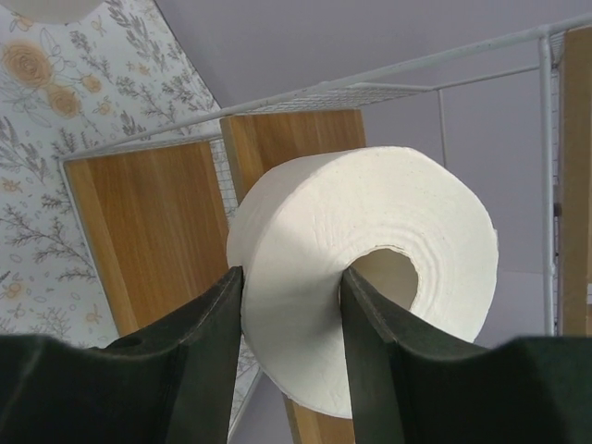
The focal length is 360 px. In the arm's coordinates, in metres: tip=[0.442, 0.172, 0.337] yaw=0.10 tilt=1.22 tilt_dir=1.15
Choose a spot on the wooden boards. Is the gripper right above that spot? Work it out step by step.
Wooden boards: pixel (148, 223)
Going straight down, the gripper lands at: (21, 261)
Offset right in the image ~ 0.120 m
Offset up in the image ~ 0.043 m
Image right, in the arm's axes = (cos(yaw), sin(yaw)) = (cos(0.10), sin(0.10)) = (0.995, 0.100)
Image up, in the arm's axes = (-sin(yaw), cos(yaw)) = (-0.100, 0.995)
Move = offset right * image right + offset up * image up = 0.120 * (0.995, 0.100) + 0.043 * (-0.100, 0.995) = (0.115, 0.055) m
New position = tip + move = (0.442, 0.172) + (0.115, 0.055) = (0.557, 0.227) m
Distance to move = sqrt(0.115**2 + 0.055**2) = 0.127 m
Lined up (within 0.02 m)? 0.127 >= 0.02, so no
